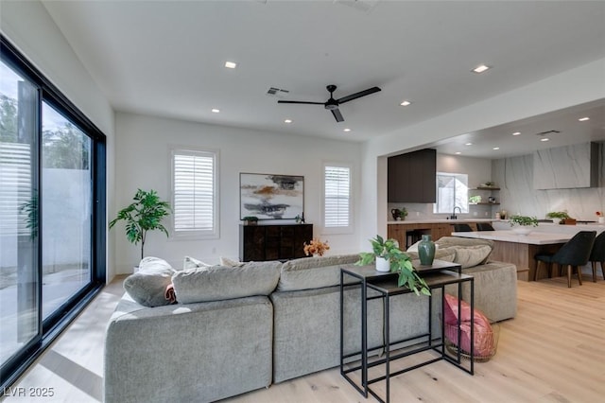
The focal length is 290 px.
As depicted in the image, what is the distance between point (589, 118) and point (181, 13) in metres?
6.48

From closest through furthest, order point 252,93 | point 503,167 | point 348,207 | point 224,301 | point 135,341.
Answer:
point 135,341, point 224,301, point 252,93, point 348,207, point 503,167

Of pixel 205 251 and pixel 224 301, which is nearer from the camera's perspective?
pixel 224 301

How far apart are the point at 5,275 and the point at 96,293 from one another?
2089mm

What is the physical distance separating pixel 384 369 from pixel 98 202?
4.43 metres

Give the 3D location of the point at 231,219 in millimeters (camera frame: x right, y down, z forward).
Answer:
(-1454, 356, 5938)

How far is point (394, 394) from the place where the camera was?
196 cm

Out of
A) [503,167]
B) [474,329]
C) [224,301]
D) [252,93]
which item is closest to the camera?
[224,301]

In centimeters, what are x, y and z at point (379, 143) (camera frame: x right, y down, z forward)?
(178, -134, 672)

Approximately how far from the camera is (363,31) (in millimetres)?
2697

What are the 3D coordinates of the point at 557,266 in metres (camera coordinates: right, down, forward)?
(4.49, 1.14, 5.13)

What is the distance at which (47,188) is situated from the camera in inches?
111

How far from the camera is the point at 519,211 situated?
8508 mm

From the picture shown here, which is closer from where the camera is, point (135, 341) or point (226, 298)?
point (135, 341)

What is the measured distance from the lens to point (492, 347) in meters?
2.35

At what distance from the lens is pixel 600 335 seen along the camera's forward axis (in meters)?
2.84

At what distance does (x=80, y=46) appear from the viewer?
2.96 m

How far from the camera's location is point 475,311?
259 centimetres

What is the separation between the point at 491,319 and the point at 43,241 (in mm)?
4465

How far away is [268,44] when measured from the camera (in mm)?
2928

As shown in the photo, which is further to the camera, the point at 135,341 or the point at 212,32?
the point at 212,32

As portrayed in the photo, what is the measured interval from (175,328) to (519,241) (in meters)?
5.23

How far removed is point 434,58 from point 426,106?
1575mm
